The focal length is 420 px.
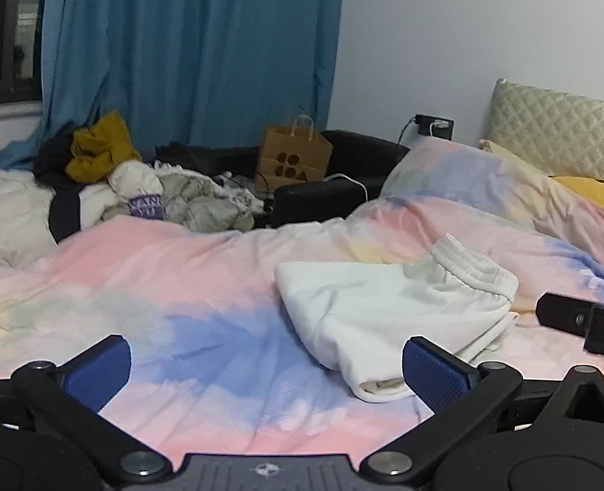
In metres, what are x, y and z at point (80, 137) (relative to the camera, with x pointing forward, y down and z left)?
(1.373, -0.397, 0.809)

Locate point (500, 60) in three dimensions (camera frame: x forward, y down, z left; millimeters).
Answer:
(1486, -743, -824)

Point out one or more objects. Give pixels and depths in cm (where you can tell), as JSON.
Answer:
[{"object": "paper bag", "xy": [292, 161], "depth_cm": 193.9}, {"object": "pastel duvet", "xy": [94, 286], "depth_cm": 68.7}, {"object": "folded white garment", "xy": [388, 314]}]

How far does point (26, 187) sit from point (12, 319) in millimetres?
902

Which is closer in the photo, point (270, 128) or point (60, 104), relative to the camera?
point (60, 104)

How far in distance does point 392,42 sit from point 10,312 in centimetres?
195.4

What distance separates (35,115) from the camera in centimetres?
151.4

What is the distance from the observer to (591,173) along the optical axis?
1164 mm

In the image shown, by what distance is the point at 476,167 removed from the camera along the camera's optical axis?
117.1 centimetres

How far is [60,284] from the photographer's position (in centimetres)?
68.0

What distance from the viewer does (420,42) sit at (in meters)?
1.770

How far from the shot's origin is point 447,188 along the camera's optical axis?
1189 mm

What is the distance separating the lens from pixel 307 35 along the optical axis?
2177 mm

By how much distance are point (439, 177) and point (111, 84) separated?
1.423m

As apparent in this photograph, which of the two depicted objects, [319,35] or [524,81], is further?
[319,35]

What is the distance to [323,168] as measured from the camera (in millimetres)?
1989

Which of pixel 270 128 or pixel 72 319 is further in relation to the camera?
pixel 270 128

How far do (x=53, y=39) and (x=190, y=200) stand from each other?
2.926ft
